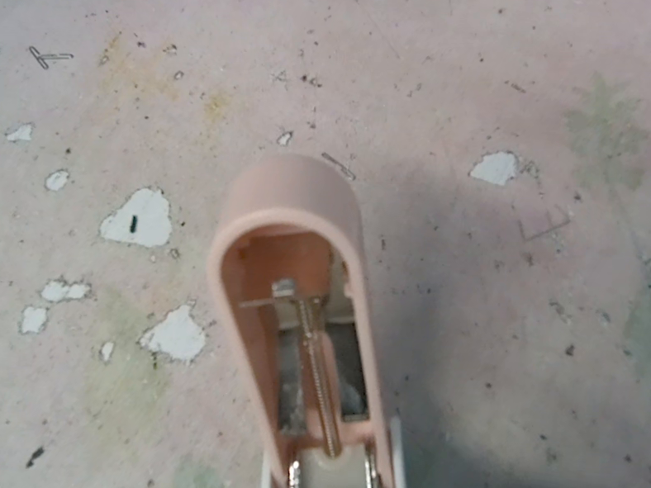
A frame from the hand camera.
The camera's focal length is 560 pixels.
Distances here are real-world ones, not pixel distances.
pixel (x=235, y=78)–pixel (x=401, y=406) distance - 0.11 metres.
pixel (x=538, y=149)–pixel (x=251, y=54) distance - 0.09 metres.
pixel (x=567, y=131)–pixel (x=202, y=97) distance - 0.11 metres.
